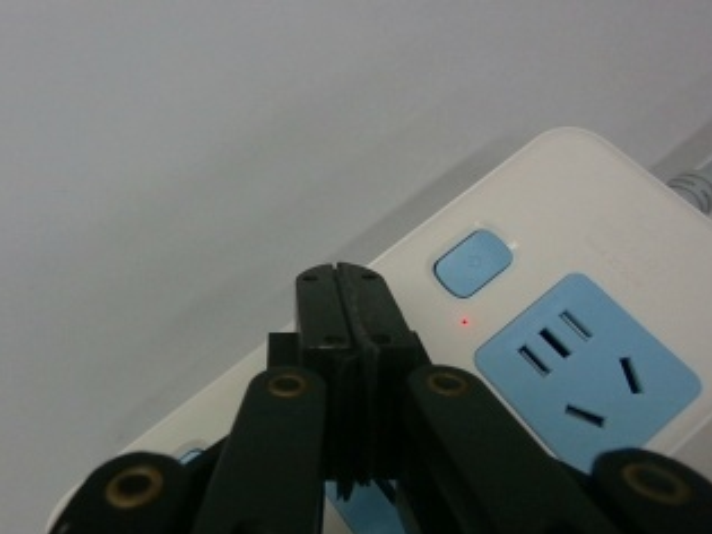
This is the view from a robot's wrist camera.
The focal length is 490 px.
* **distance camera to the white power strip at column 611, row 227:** 0.12 m.
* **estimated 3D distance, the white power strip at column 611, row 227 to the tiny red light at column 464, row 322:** 0.04 m.
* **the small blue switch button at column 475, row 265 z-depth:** 0.12 m.
